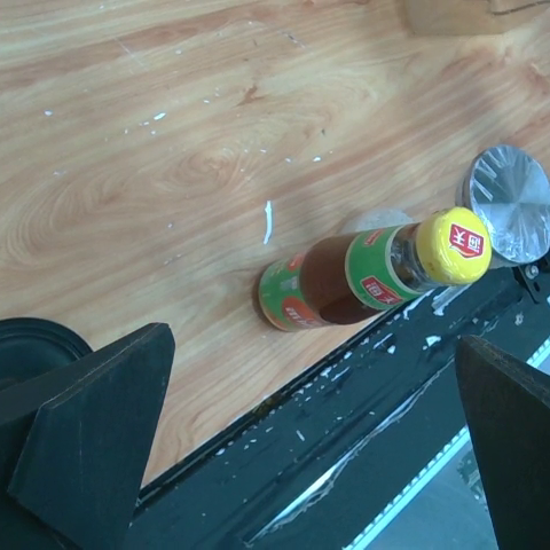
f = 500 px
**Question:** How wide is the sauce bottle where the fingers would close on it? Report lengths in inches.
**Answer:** 1.6

